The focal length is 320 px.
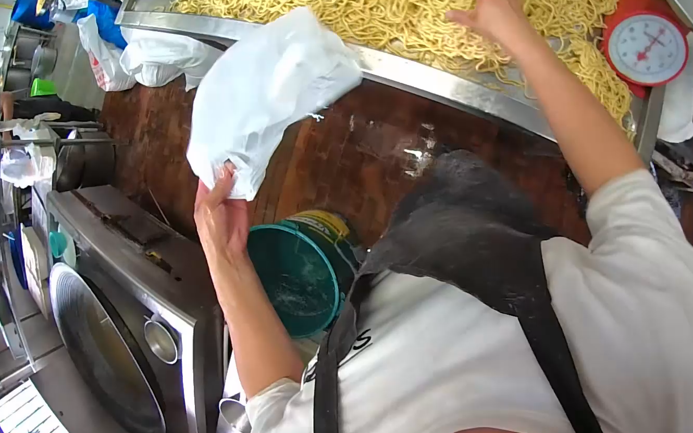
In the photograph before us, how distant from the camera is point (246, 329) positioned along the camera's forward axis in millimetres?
415

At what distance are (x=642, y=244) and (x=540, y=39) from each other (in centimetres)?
29.1

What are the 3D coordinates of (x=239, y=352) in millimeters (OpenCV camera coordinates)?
(-163, 197, 423)

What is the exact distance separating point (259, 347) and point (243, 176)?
23.6cm

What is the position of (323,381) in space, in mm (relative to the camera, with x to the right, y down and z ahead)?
(-25, 141, 250)

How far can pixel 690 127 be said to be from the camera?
0.454m

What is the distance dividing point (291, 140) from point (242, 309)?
1268 millimetres

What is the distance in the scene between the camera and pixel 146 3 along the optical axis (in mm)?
762

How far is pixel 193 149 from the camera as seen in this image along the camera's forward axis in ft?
1.480

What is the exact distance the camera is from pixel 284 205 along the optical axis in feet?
5.380

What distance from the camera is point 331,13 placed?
62.0 cm

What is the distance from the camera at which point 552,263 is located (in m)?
0.218

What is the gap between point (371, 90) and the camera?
138.1cm

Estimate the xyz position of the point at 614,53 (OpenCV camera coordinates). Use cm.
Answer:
(57.8, -36.1, 45.5)

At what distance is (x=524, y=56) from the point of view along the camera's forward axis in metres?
0.317
